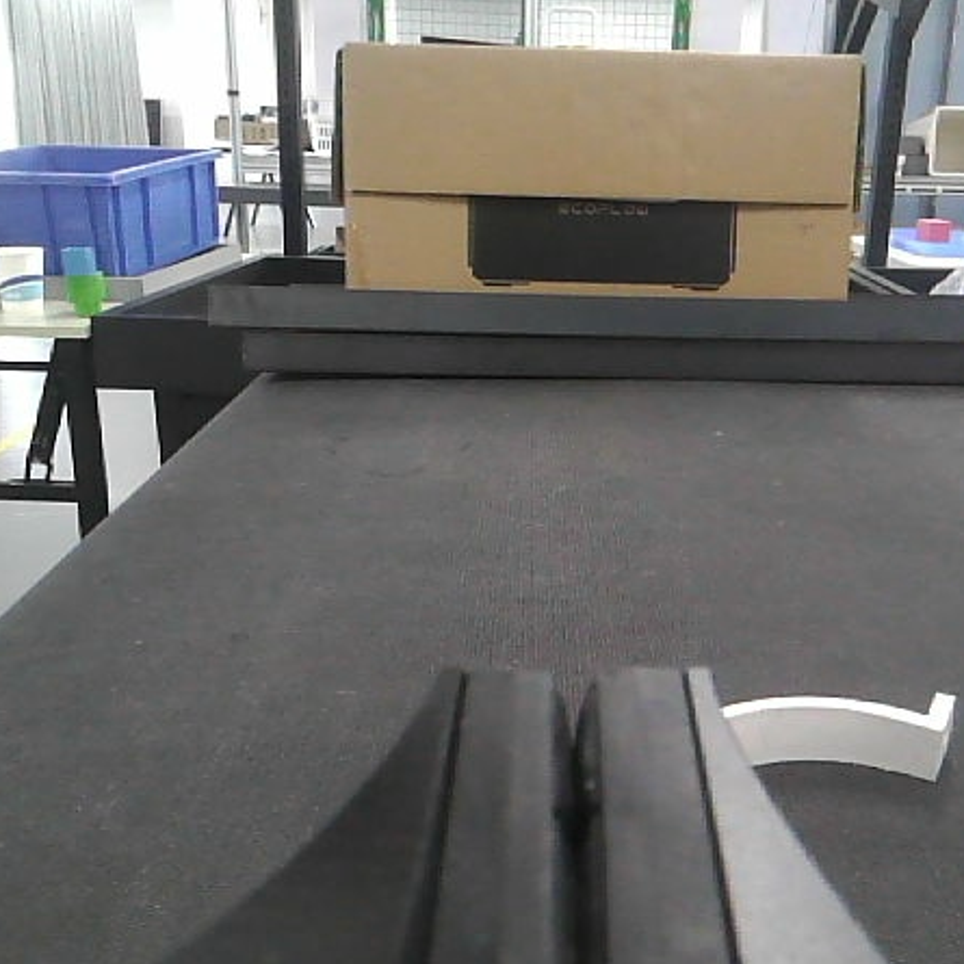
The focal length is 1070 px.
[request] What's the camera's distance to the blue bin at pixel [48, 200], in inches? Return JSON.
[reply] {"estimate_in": 56.4}
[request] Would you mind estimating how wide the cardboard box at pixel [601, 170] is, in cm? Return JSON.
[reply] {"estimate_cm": 20.6}
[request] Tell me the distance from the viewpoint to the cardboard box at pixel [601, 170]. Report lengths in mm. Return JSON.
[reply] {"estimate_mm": 938}
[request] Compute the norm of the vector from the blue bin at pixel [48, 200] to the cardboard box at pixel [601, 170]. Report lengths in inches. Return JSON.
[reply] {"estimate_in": 34.2}
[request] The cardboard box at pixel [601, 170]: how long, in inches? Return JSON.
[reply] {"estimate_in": 18.0}
